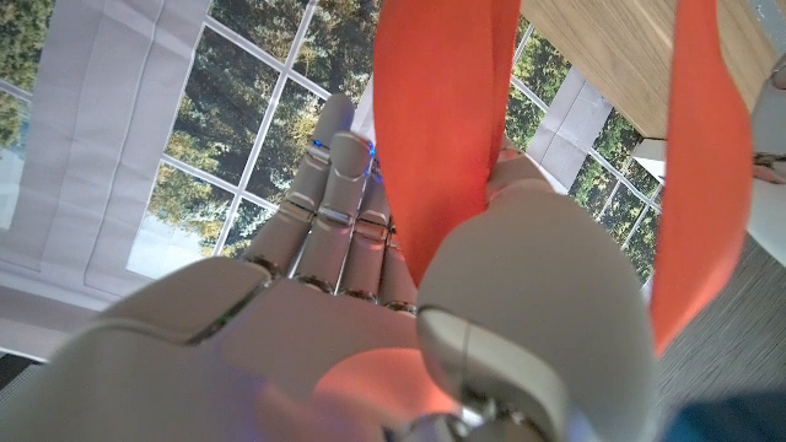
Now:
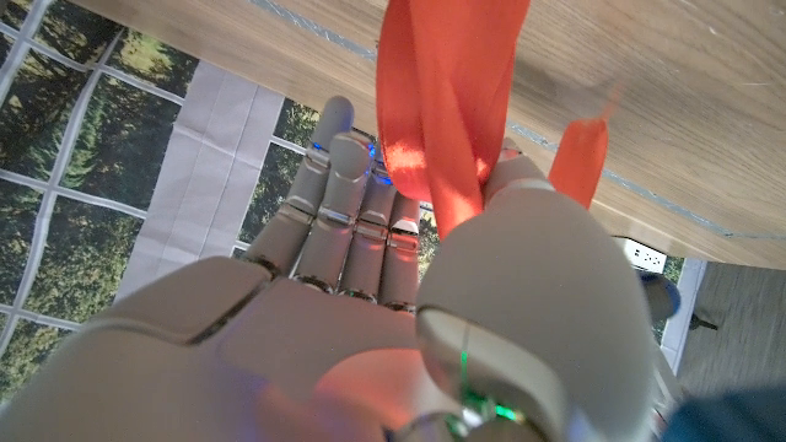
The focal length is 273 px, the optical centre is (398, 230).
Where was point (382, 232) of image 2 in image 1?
moved
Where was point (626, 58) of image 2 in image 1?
out of view
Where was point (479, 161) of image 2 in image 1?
moved
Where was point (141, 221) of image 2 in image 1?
out of view
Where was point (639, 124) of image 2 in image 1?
out of view
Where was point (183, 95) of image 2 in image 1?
out of view
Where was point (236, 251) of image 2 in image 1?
[206, 30]
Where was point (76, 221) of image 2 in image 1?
out of view
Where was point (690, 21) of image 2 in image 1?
out of view
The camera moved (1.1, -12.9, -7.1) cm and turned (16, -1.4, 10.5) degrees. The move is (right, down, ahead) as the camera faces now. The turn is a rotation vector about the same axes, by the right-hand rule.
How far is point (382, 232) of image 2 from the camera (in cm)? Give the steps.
In image 1: it moved, so can't triangulate
Estimated depth ~ 11.9 cm
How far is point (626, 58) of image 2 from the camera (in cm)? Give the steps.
In image 1: out of view, so can't triangulate
Estimated depth ~ 20.7 cm
